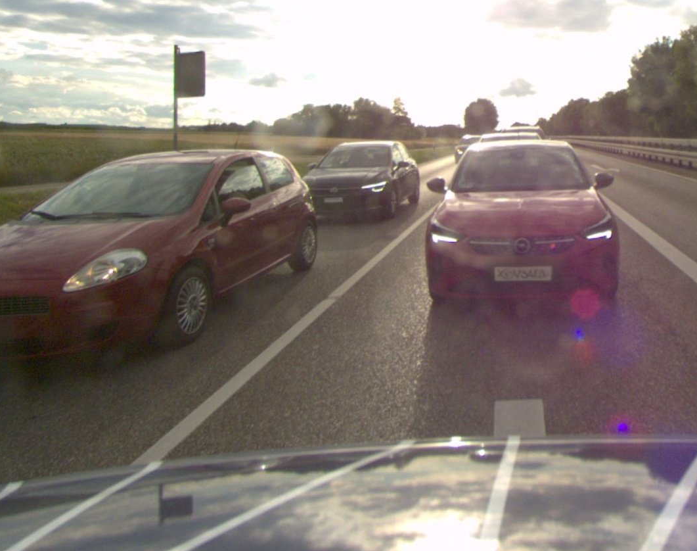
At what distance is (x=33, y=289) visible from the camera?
184 inches

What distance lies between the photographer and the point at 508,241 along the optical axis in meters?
4.73

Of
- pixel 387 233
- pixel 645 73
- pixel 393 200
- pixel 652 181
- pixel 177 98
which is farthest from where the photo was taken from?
pixel 645 73

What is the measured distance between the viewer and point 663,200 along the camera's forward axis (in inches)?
485

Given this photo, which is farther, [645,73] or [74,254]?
[645,73]

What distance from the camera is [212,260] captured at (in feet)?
18.1

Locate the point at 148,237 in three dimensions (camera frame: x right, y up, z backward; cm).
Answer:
(-146, 34, -527)

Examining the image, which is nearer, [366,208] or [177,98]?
[366,208]

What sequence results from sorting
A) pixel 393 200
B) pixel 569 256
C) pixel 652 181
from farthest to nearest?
pixel 652 181 → pixel 393 200 → pixel 569 256

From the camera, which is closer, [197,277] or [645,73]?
[197,277]

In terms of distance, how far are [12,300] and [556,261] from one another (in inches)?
143

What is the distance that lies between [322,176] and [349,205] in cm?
138

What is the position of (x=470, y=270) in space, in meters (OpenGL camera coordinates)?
(0.96, 0.02, -4.75)

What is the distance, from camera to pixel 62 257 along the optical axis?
5025 millimetres

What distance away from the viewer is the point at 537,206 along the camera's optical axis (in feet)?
17.7

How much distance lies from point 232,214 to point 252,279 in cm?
64

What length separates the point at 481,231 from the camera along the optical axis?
488cm

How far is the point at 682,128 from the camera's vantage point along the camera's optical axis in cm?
5815

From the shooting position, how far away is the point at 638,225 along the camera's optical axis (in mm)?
9482

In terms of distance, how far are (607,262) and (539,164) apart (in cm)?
166

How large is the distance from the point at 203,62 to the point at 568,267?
11.4 m

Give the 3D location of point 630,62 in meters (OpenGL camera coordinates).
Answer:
(33.71, 24.94, -64.30)

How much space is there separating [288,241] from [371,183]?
14.3 ft
